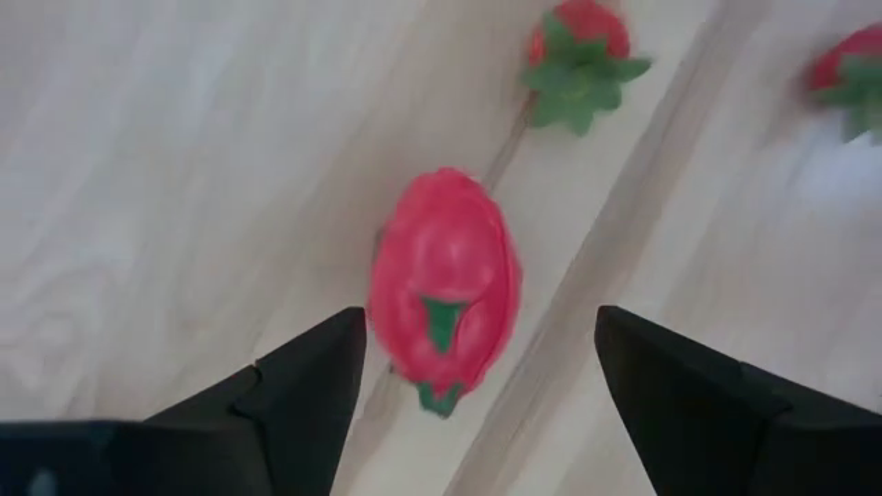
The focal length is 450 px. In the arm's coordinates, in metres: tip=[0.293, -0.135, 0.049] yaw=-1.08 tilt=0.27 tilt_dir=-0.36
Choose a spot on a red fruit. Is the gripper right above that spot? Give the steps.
Red fruit: at (444, 281)
Where the gripper would land: (475, 318)
Offset right in the picture ~ -0.008 m
Offset up in the picture ~ 0.010 m
Picture right, in the arm's axes = (cos(yaw), sin(yaw)) = (cos(-1.08), sin(-1.08)) = (0.471, -0.882)
Picture up, in the arm's axes = (-sin(yaw), cos(yaw)) = (0.882, 0.471)
Move = offset right * picture right + offset up * picture up = -0.008 * (0.471, -0.882) + 0.010 * (0.882, 0.471) = (0.005, 0.012) m
New position = tip + move = (0.293, -0.135) + (0.005, 0.012) = (0.298, -0.123) m
Distance to move = sqrt(0.005**2 + 0.012**2) = 0.013 m
Lined up (within 0.02 m)? 0.013 < 0.02, so yes
